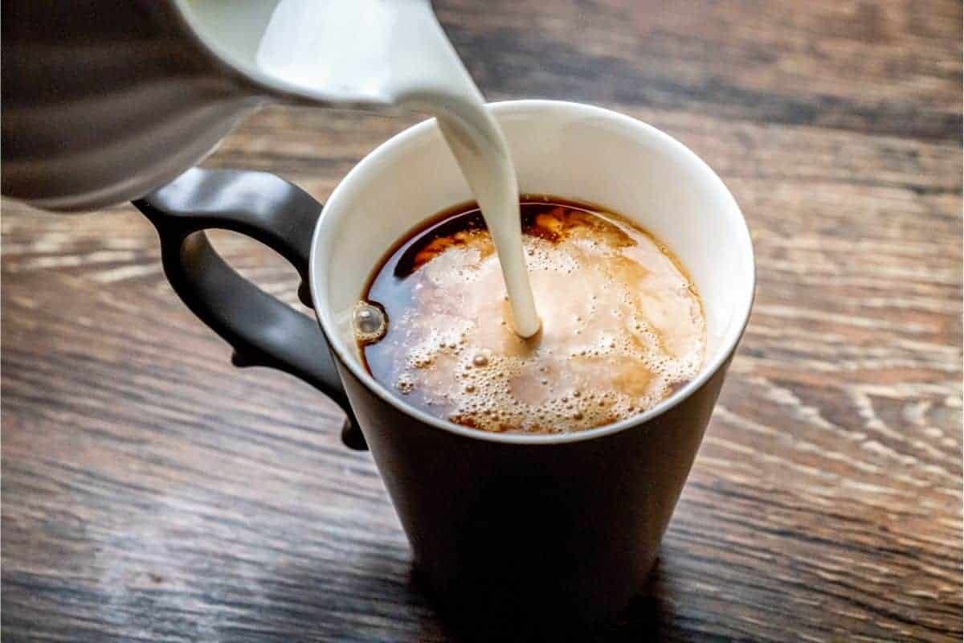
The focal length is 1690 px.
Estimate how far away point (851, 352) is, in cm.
42.4
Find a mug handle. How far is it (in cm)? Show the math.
Position in the image: (235, 293)
Edges: (187, 172), (353, 448)
Size in the image = √((353 − 187)² + (448 − 172)²) = 322 px
Real size ≈ 6.6 cm
Distance = focal length × real size ÷ size in the image = 1690 × 6.6 ÷ 322 = 34.6 cm
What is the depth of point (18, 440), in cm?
42.1
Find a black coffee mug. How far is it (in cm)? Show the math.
Position in the image: (443, 468)
Edges: (188, 174), (670, 506)
Size in the image = √((670 − 188)² + (506 − 174)²) = 585 px
Real size ≈ 12.0 cm
Distance = focal length × real size ÷ size in the image = 1690 × 12.0 ÷ 585 = 34.7 cm
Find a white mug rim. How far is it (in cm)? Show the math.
Position in the image: (516, 439)
Edges: (308, 269), (748, 312)
Size in the image = √((748 − 308)² + (312 − 269)²) = 442 px
Real size ≈ 8.4 cm
Distance = focal length × real size ÷ size in the image = 1690 × 8.4 ÷ 442 = 32.1 cm
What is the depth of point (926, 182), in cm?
45.5
